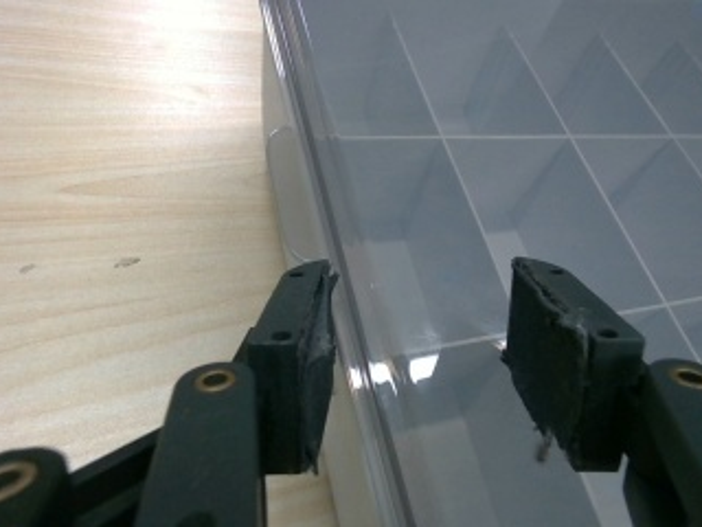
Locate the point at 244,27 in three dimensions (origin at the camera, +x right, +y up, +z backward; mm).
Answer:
(-60, 136, -276)

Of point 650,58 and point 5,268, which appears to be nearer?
point 5,268

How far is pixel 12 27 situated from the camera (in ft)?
0.770

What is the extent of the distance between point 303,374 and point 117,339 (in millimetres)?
125

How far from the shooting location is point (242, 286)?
194 millimetres

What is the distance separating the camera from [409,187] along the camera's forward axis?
0.591 feet

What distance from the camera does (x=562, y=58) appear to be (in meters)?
0.228

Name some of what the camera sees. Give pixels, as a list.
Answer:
- box [578, 165]

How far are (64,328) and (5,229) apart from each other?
0.047 meters

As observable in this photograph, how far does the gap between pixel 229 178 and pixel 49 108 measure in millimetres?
83

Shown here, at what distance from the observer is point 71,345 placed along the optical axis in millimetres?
169

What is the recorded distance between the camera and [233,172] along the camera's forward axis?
8.72 inches

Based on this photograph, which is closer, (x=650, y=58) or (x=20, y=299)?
(x=20, y=299)

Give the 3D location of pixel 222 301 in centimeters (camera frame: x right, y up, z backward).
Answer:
(-5.0, -1.5, -18.9)

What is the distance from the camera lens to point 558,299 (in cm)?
8.1

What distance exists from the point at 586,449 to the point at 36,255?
19.1cm

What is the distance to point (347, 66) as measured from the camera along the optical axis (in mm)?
199
